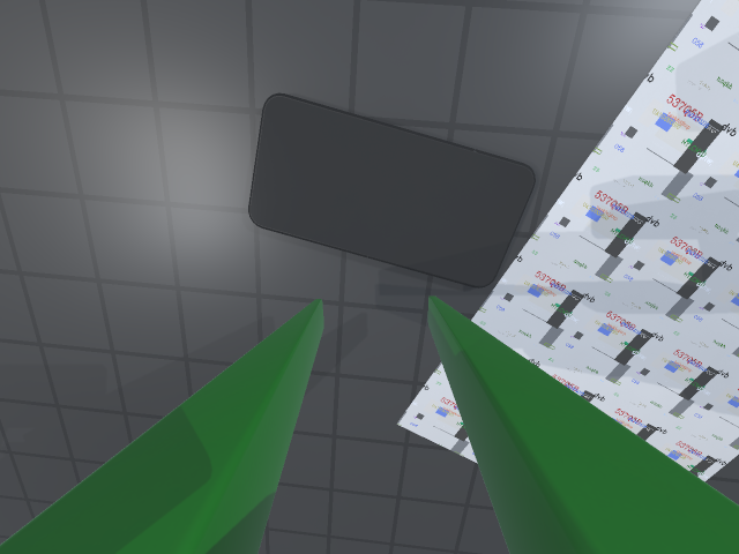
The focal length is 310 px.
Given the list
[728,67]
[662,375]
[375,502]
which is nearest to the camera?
[728,67]

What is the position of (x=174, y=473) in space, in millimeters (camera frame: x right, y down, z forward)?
(-34, 35, 55)

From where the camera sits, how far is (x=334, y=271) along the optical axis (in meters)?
0.191

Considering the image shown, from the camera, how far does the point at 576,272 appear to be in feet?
0.597

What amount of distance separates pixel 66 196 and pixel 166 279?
7.3cm

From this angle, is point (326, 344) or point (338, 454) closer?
point (326, 344)

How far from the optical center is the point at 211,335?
0.210 metres

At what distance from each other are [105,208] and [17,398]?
17.9 centimetres

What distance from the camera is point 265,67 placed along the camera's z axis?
16.0cm

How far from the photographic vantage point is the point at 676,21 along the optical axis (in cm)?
14.4

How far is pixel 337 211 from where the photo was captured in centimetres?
17.2

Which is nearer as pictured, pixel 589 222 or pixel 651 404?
pixel 589 222

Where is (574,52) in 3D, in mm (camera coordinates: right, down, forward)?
(98, -108, 150)

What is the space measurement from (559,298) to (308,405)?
0.179 metres

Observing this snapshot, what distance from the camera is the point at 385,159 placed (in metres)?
0.162

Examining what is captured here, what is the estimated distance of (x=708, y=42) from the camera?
0.146 metres

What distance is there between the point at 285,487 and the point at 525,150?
28.9cm
